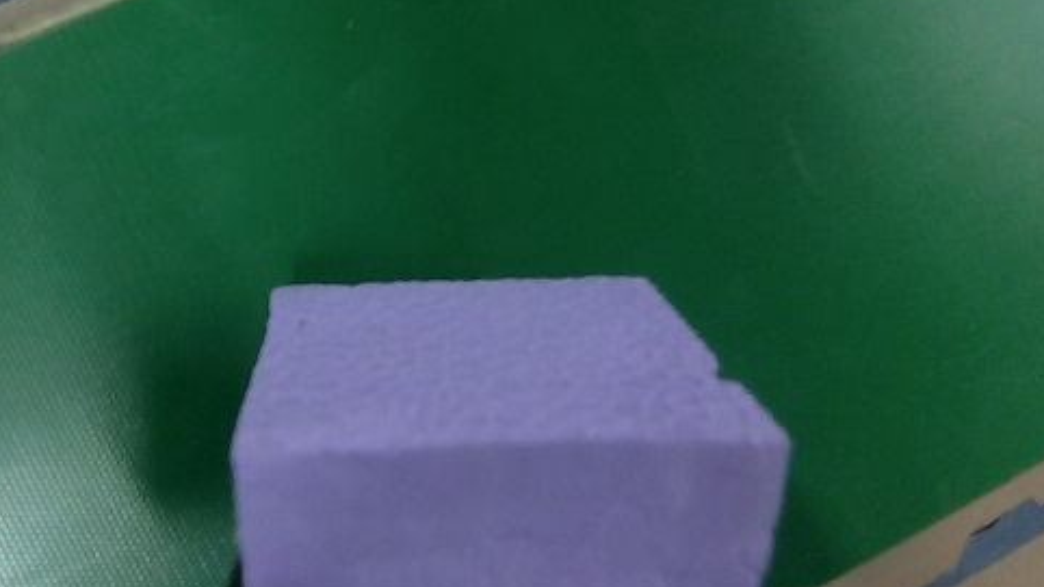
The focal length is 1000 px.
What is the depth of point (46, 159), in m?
0.186
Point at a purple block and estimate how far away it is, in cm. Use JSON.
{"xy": [507, 484], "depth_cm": 12.6}
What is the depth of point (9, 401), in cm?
18.3
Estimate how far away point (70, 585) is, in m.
0.182
